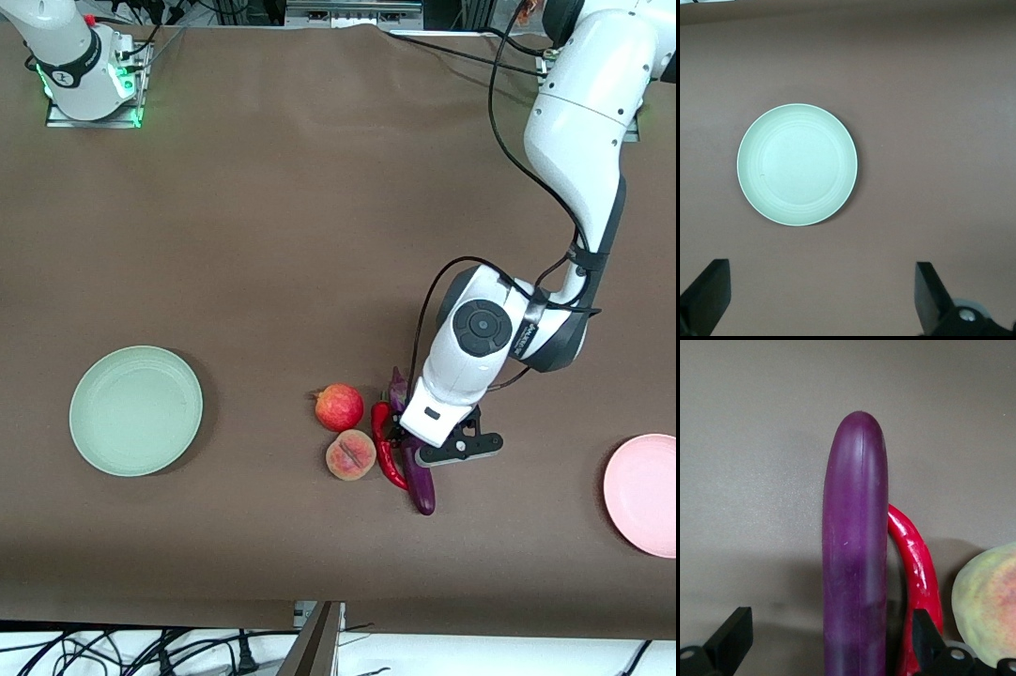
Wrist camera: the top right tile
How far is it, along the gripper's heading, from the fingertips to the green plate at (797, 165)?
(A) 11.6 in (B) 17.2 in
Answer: (B) 17.2 in
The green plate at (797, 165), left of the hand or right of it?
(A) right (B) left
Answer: (B) left
